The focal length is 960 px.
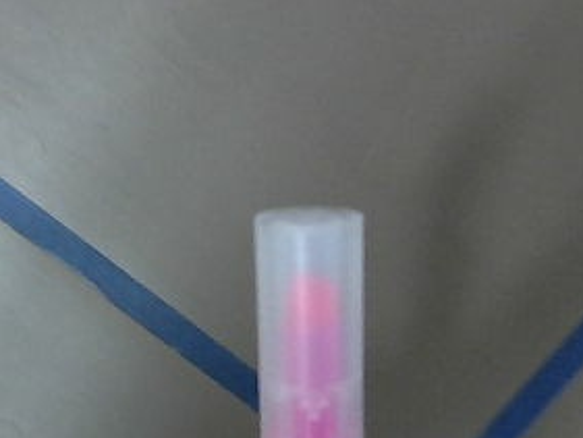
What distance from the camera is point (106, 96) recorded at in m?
0.271

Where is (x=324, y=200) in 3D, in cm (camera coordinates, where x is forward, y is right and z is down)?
(27.6, 0.9, -0.5)

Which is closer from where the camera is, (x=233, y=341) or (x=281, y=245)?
(x=281, y=245)

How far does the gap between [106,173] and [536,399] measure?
0.142 m

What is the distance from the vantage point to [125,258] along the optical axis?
0.912 ft

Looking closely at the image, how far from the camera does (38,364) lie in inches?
11.11

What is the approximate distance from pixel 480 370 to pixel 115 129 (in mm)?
127

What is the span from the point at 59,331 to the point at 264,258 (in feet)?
0.508

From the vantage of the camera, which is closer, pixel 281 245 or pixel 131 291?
pixel 281 245

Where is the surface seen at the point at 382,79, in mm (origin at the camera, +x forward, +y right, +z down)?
(272, 25, -39)

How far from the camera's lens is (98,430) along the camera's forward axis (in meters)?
0.285

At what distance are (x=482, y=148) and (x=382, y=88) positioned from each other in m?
0.033

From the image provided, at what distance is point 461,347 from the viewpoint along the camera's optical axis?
0.928 ft

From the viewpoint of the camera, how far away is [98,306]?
280 millimetres

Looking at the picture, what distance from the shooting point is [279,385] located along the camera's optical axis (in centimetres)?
14.3

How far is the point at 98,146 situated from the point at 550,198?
12.9 centimetres

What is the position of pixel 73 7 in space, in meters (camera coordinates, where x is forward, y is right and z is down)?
(0.268, -0.061, -0.059)

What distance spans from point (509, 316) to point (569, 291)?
0.018 m

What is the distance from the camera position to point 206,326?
281 mm

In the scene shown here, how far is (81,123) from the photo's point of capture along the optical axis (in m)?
0.272
